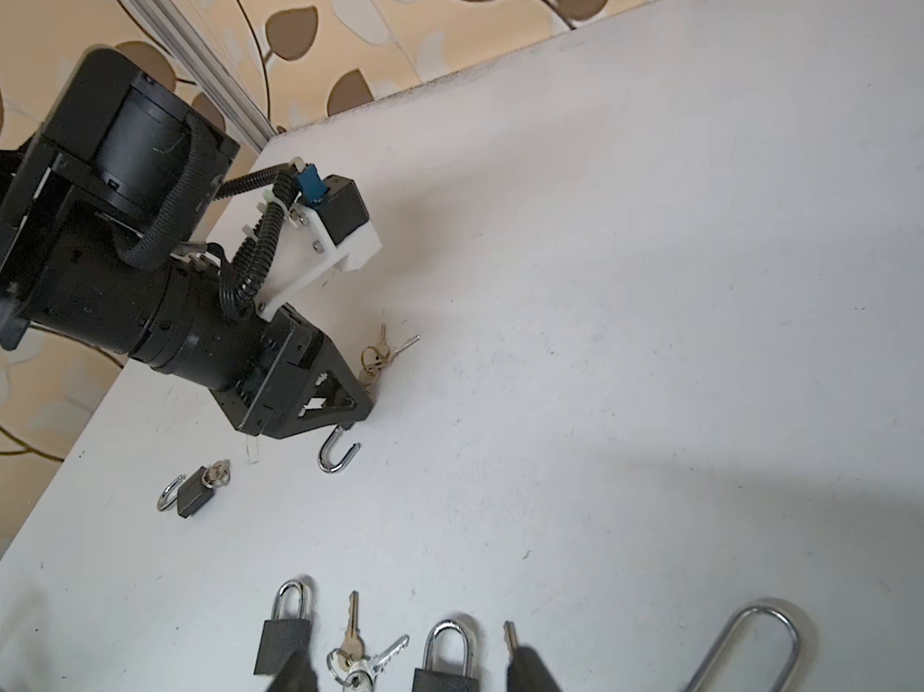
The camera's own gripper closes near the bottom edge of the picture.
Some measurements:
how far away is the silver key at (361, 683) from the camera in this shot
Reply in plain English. The silver key at (361, 683) appears at a camera distance of 10.5 in.
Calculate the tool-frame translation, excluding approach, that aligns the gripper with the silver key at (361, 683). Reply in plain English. To center the silver key at (361, 683) on the tool axis, the gripper moves 1.0 in to the left and 6.4 in down.
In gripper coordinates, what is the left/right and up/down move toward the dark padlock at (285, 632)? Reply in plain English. To line the gripper up with the dark padlock at (285, 632) in its own frame, it should move 2.8 in to the left and 6.6 in down.
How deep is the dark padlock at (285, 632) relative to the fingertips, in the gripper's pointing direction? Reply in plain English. For the fingertips to be even with the dark padlock at (285, 632), the arm must advance 5.7 in.
